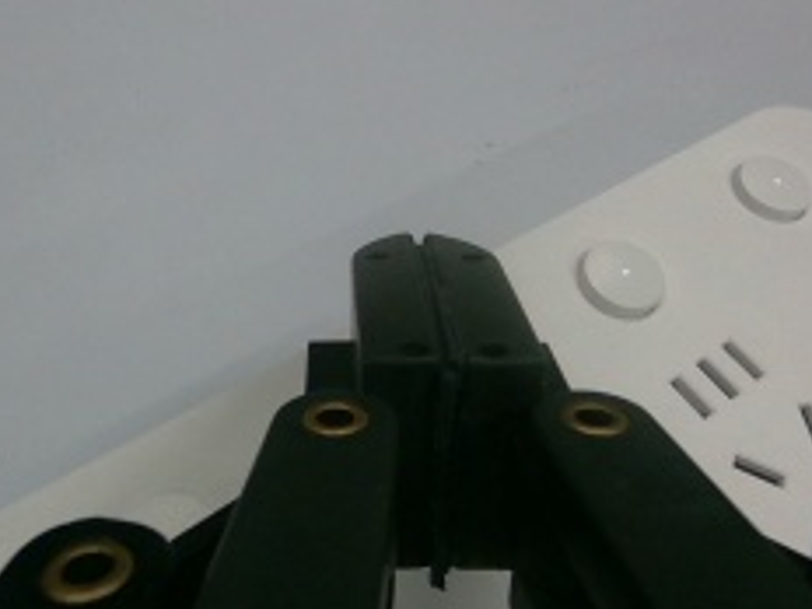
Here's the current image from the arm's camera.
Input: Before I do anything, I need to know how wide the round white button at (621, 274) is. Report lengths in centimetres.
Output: 1.5cm
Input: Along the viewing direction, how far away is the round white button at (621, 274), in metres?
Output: 0.129m
